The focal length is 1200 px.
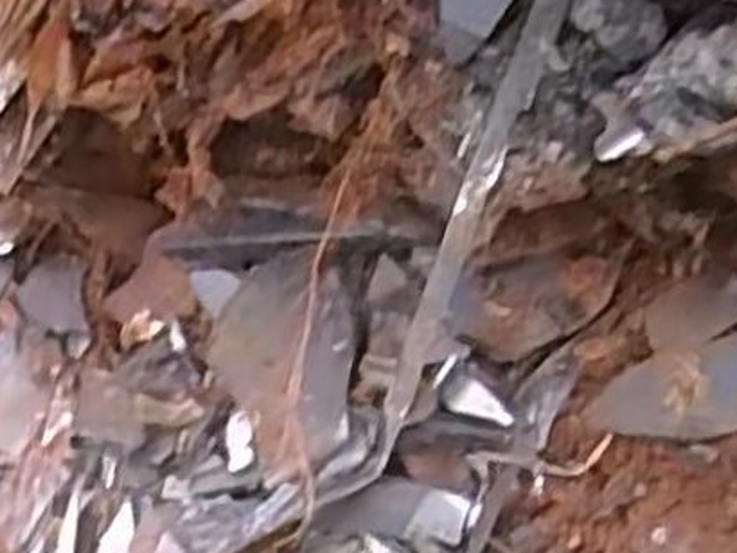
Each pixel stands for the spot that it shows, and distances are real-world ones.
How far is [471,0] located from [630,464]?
278 mm

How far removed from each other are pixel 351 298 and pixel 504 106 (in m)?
0.175

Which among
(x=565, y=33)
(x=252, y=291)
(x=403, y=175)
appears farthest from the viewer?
(x=252, y=291)

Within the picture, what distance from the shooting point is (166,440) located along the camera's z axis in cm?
77.9

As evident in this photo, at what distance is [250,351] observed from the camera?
79.8cm

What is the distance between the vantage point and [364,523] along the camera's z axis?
733 mm

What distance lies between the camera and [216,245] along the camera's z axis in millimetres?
849

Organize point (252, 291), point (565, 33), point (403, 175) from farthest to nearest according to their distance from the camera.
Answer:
point (252, 291)
point (403, 175)
point (565, 33)

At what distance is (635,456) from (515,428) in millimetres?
71

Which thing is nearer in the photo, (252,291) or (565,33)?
(565,33)

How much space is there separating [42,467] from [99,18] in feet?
1.008

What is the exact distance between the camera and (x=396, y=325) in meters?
0.769

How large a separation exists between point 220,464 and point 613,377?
259 mm

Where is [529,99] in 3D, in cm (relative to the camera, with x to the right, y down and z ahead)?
(8.8, -9.6, 65.9)

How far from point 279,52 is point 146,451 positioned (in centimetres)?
26.3

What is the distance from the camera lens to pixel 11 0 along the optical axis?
2.438ft

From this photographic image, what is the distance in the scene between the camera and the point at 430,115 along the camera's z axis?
2.256 ft

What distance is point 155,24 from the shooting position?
73.0 centimetres

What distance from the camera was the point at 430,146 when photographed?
0.689m

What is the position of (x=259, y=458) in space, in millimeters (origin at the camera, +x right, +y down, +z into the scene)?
(-69, 116, 764)

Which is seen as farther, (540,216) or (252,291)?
(252,291)

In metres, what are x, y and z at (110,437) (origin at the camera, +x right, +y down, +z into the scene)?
(-0.164, 0.103, 0.765)

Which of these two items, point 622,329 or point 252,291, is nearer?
point 622,329
